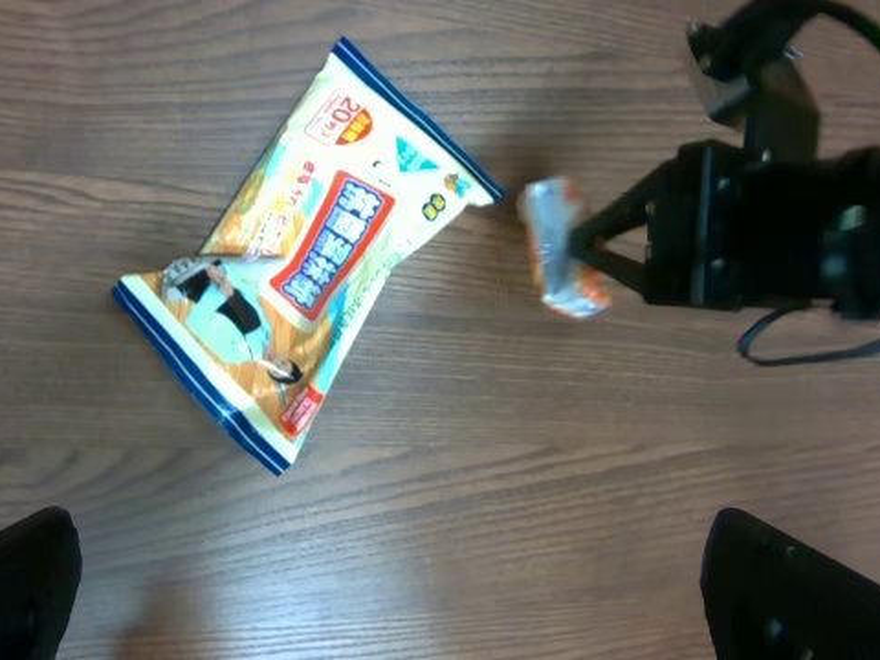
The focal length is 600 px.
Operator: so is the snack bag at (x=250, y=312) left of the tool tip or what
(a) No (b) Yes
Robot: (b)
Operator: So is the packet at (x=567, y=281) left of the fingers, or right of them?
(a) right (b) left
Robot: (a)
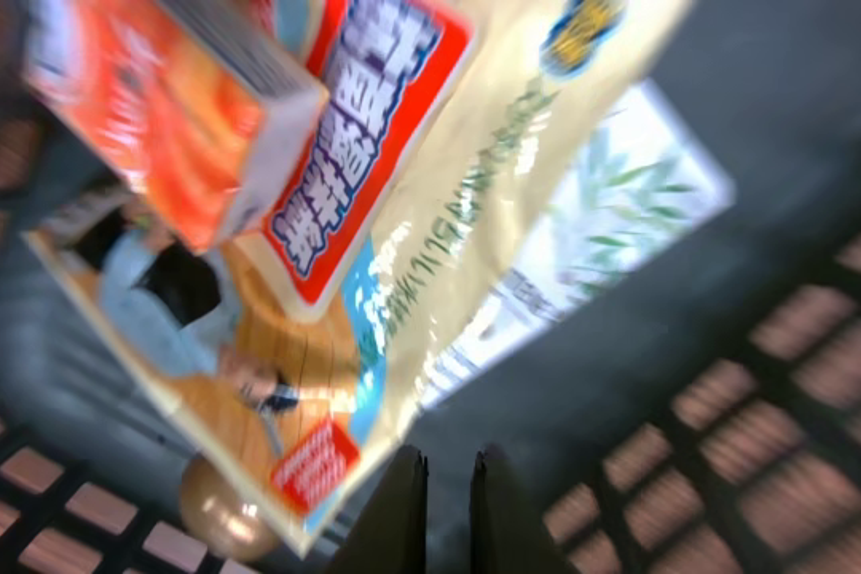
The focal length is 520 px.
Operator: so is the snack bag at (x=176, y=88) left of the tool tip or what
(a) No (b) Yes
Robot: (b)
